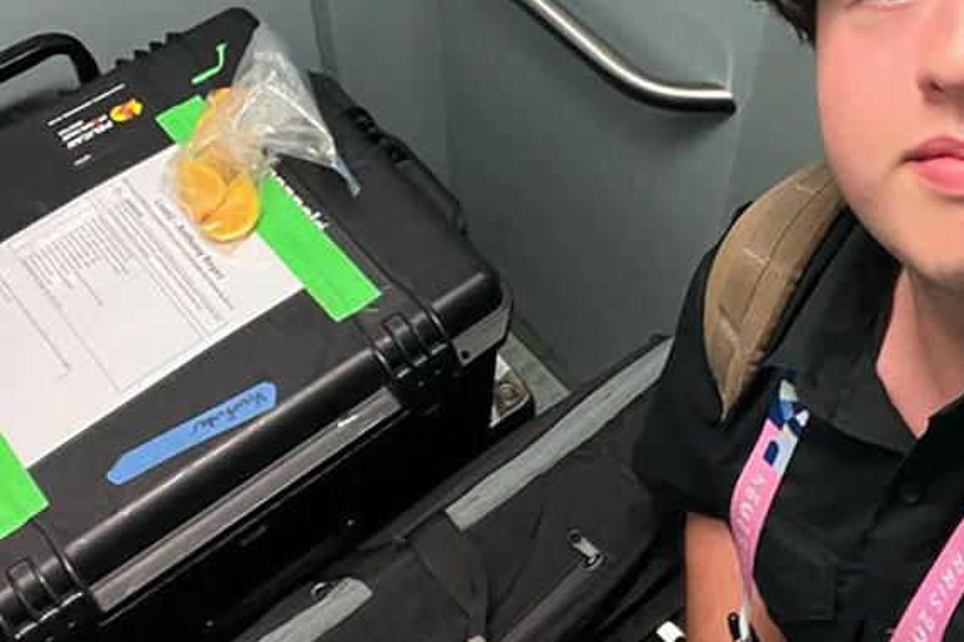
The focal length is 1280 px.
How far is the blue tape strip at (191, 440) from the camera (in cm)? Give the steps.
Endpoints: (106, 478), (278, 390)
Actual size ≈ 12.4 cm
Size in the image = √((278 - 106)² + (478 - 390)²) = 193 px
Depth = focal length × actual size / size in the image = 1280 × 12.4 / 193 = 82.2 cm
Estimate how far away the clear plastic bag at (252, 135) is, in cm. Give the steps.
Endpoints: (270, 31), (351, 192)
Actual size ≈ 13.3 cm
Size in the image = √((351 - 270)² + (192 - 31)²) = 180 px
Depth = focal length × actual size / size in the image = 1280 × 13.3 / 180 = 94.6 cm
